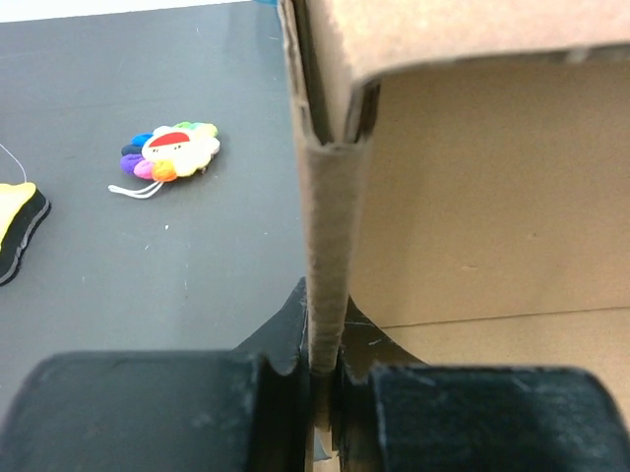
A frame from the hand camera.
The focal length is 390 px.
[request] Measure pixel [597, 181] to pixel [404, 324], straight line.
A. 10.5 cm
B. 33.7 cm
C. 5.9 cm
D. 18.9 cm
[reply] A.
[request] Give the depth of pixel [410, 230] relative to the camera.
A. 6.2 cm
B. 13.5 cm
[reply] B.
[request] Report the depth value at pixel [318, 216].
A. 2.7 cm
B. 5.3 cm
[reply] B.
[request] how much farther is pixel [160, 341] compared to pixel [386, 32]
A. 16.6 cm
B. 34.2 cm
[reply] A.
[request] Of the two, pixel [597, 181] and pixel [404, 324], which is closest to the camera?
A. pixel [597, 181]
B. pixel [404, 324]
[reply] A.
[request] Check: pixel [283, 191] nearer than 63 cm to camera?
A. No
B. Yes
[reply] B.
[request] What's the 3D distance pixel [410, 230] to pixel [318, 216]?
A. 2.4 cm
B. 4.6 cm
C. 8.8 cm
[reply] C.
[request] Taking depth into account, what's the distance between pixel [160, 341] and pixel [283, 191]?
A. 12.4 cm
B. 6.8 cm
[reply] A.
